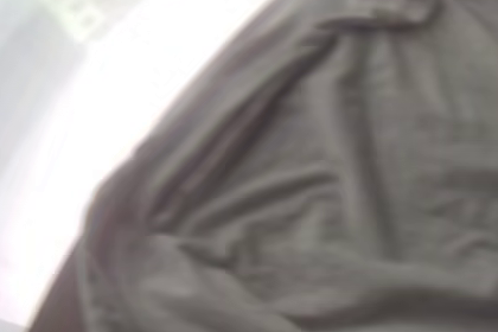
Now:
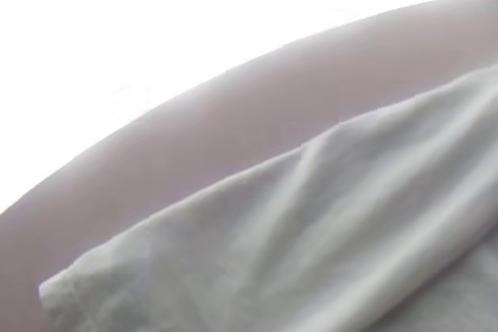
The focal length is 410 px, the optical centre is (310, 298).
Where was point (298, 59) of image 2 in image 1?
[196, 108]
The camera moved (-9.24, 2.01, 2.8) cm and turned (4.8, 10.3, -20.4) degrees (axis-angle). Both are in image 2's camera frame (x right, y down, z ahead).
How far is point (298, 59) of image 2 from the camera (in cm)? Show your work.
Match in image 1: (196, 108)
Lens distortion: too large to triangulate
Depth: about 31.0 cm
